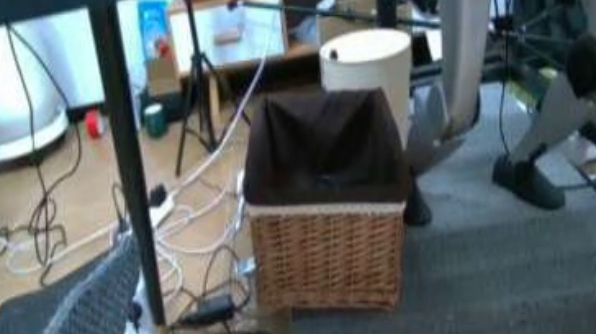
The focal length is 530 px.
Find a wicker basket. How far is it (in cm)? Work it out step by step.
Location: (325, 256)
Edges: (256, 256), (401, 256)
Size in the image = 401 - 256 = 145 px
Real size ≈ 28.6 cm
Depth = focal length * real size / size in the image = 530 * 28.6 / 145 = 104.5 cm
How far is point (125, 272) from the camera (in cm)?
11.9
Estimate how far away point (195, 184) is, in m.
1.92
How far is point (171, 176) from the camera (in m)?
2.00
